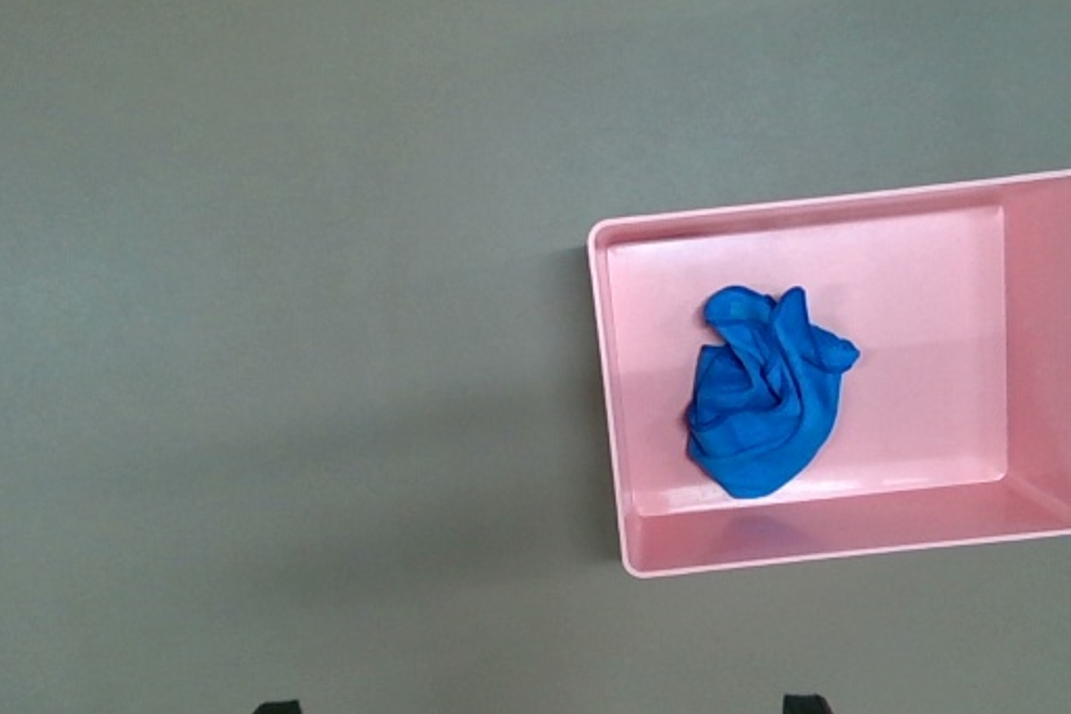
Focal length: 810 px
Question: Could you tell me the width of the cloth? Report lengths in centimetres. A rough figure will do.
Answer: 11 cm

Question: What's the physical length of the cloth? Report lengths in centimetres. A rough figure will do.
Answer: around 16 cm

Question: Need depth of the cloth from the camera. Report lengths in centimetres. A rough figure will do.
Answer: About 59 cm.

